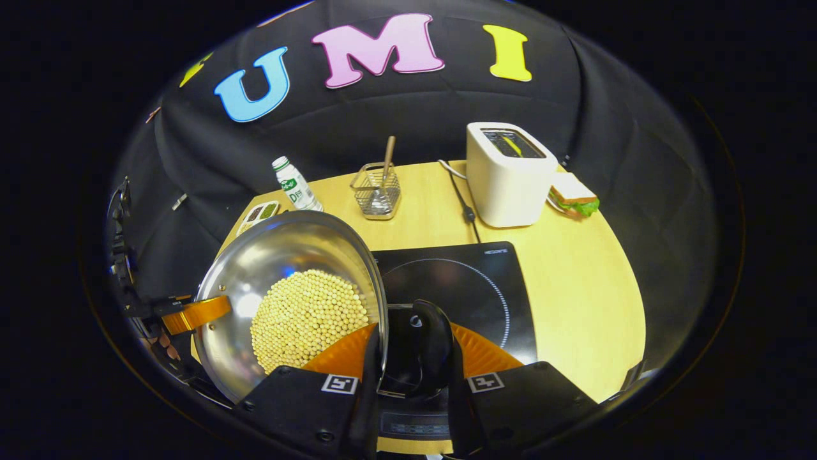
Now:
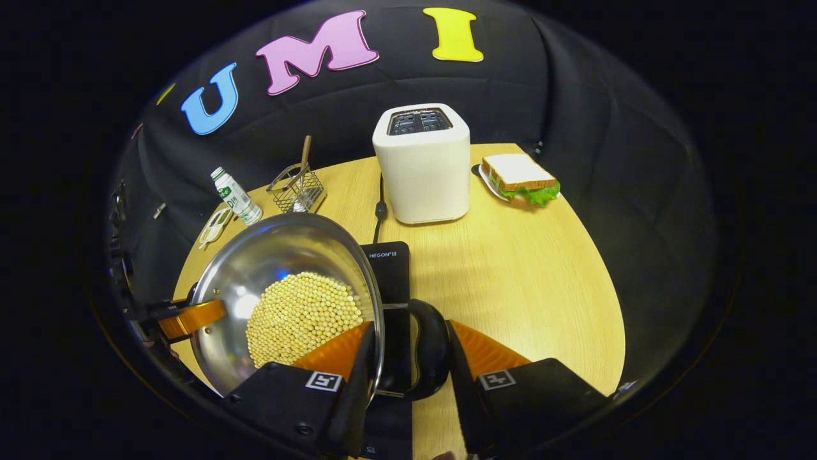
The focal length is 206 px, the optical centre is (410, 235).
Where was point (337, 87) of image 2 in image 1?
[399, 90]
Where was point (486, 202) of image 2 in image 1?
[546, 212]
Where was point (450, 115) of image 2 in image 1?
[534, 141]
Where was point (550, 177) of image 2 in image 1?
[592, 194]
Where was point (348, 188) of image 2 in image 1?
[422, 190]
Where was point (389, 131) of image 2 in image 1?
[497, 150]
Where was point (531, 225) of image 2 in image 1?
[580, 231]
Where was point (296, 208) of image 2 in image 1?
[378, 206]
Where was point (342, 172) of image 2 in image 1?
[409, 174]
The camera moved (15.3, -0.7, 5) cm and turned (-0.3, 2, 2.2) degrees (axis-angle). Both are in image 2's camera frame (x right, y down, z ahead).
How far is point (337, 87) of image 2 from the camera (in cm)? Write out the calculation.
Same point in image 1: (399, 90)
Lens distortion: too large to triangulate
Estimated depth ≈ 44.2 cm
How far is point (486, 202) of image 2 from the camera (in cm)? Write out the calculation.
Same point in image 1: (546, 212)
Lens distortion: too large to triangulate
Estimated depth ≈ 33.8 cm
